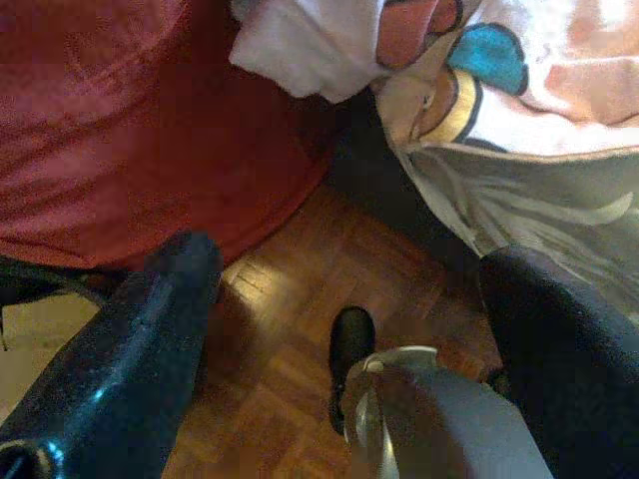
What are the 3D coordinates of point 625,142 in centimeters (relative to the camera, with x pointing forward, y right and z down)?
(20.3, 15.8, -4.9)

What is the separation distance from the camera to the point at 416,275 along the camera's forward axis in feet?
2.154

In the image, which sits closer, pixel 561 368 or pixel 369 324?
pixel 561 368

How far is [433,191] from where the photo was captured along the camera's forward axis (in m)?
0.400

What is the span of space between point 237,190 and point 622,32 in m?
0.350

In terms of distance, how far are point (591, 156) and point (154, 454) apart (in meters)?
0.234

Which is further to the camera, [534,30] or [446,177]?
[446,177]

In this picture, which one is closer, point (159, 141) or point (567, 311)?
point (567, 311)

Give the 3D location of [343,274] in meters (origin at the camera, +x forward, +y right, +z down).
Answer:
(0.657, 0.042, 0.061)

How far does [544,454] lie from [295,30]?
22.3 centimetres

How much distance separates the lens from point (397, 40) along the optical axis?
23.9cm

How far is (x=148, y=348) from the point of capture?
0.061 metres

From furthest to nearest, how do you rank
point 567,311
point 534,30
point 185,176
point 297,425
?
point 297,425 > point 185,176 > point 534,30 > point 567,311

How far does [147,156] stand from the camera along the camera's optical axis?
0.968 ft

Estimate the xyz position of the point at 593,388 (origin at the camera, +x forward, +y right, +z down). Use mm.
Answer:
(63, 44, 24)

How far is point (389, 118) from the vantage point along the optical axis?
0.309 metres

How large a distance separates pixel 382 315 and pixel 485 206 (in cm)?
33.4

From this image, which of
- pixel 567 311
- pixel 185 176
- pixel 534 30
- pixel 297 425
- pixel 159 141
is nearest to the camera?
pixel 567 311

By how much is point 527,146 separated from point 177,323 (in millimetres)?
210

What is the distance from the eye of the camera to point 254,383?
25.22 inches

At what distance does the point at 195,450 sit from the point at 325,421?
21.0 cm

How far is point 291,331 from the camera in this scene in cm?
64.9

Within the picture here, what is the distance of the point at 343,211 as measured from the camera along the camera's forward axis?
665 mm
